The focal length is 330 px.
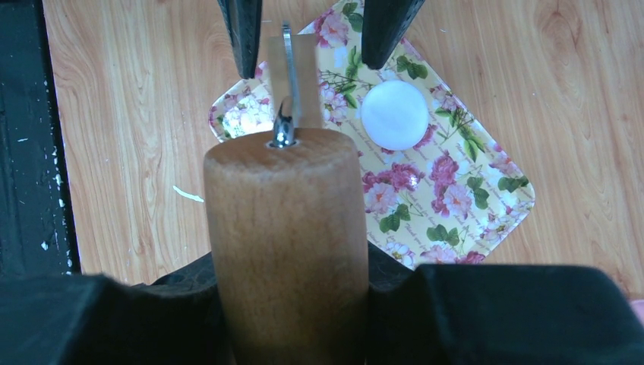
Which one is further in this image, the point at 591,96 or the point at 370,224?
the point at 591,96

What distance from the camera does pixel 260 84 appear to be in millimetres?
334

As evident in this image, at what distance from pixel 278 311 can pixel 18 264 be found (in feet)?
1.195

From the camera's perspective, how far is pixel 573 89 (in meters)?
0.370

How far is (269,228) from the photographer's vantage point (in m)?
0.067

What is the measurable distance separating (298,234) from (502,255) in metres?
0.355

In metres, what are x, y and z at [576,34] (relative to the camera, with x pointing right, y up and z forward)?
(0.299, 0.169, 0.375)

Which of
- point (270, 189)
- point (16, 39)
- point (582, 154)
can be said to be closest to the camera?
point (270, 189)

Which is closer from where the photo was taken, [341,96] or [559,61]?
[341,96]

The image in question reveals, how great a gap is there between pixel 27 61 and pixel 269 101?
0.784 ft

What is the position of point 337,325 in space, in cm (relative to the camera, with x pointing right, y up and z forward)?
(0.4, -3.3, 7.4)

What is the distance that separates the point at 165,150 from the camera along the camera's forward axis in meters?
0.325

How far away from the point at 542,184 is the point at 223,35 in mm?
382

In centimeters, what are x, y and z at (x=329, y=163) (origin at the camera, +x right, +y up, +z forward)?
(0.2, 0.4, 7.0)

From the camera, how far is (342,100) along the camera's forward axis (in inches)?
13.41

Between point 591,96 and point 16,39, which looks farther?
point 591,96

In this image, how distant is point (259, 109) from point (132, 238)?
0.586 ft

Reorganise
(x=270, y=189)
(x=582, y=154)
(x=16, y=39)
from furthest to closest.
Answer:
(x=582, y=154) → (x=16, y=39) → (x=270, y=189)

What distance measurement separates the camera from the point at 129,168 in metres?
0.321

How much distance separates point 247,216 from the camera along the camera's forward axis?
68 millimetres

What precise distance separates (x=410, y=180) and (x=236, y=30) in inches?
10.25

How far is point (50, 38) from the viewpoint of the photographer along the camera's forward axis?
322 mm

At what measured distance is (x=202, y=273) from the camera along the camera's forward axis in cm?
8.6
